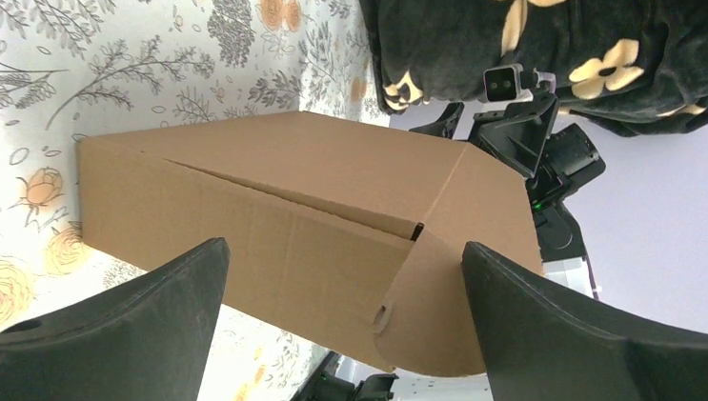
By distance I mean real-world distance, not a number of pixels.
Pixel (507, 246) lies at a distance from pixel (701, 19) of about 559 millimetres.
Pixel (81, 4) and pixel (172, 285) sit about 176 millimetres from each other.
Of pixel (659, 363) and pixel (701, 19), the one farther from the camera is pixel (701, 19).
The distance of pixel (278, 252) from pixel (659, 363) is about 145 millimetres.
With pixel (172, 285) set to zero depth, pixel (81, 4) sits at 96 millimetres.
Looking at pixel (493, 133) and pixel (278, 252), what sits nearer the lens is pixel (278, 252).
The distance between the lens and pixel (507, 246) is 178 millimetres.
